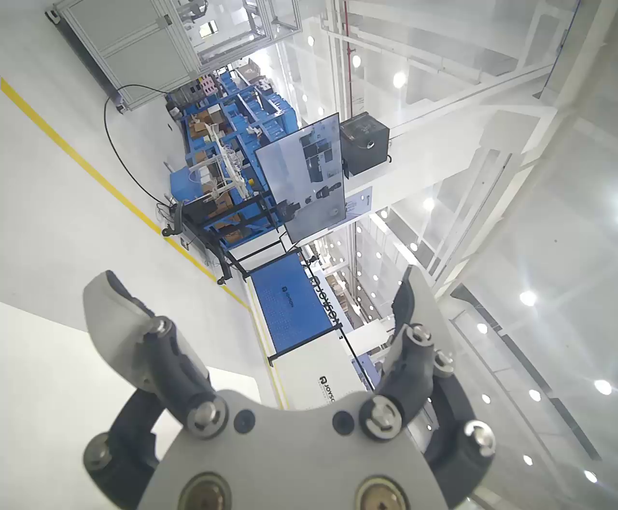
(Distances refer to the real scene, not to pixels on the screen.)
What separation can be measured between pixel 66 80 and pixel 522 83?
14.801ft

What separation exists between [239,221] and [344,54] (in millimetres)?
4238

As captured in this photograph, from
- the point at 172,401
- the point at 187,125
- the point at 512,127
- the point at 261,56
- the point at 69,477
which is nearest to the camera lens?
the point at 172,401

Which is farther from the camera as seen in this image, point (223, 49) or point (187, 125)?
point (187, 125)

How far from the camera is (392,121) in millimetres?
3242

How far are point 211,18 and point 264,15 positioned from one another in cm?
117.7

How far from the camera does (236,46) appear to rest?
8.795 feet

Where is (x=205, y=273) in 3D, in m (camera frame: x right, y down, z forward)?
(-0.984, 0.154, 2.538)

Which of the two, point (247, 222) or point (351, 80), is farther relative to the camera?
point (351, 80)

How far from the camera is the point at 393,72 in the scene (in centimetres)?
393.0

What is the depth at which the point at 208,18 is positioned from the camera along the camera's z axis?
3.159 metres

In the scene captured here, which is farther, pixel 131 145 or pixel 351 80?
pixel 351 80

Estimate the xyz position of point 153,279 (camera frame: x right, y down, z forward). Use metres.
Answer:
(-0.998, 0.142, 1.602)

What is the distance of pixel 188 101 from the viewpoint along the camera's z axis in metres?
4.612

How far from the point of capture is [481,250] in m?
4.164

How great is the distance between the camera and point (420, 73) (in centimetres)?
353.5

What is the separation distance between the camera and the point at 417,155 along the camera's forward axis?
294.7cm

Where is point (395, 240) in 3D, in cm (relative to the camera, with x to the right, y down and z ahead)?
(244.8, -46.2, 564.3)

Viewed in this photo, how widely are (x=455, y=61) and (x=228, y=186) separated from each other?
3.589 metres

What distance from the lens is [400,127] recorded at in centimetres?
293.7

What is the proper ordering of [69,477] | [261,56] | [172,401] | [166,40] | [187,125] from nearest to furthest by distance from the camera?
[172,401], [69,477], [166,40], [187,125], [261,56]

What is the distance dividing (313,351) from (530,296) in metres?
3.624

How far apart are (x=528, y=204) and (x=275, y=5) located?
175.68 inches
